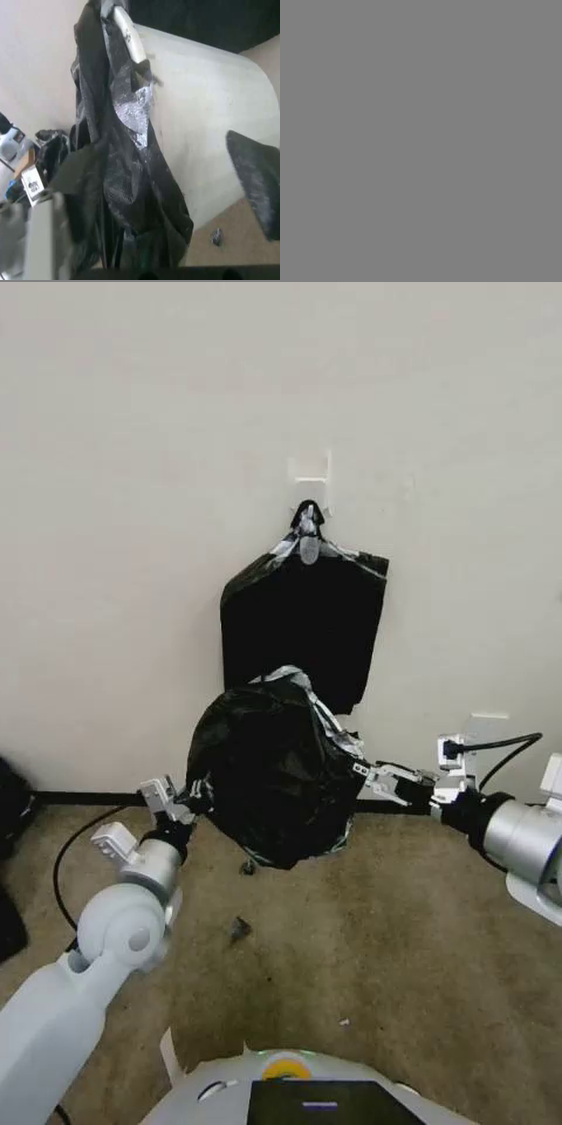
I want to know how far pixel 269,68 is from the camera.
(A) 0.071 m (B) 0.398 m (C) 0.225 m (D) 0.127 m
B
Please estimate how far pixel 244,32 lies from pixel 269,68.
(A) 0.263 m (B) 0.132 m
B
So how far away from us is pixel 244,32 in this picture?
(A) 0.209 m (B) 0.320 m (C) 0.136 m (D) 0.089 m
B
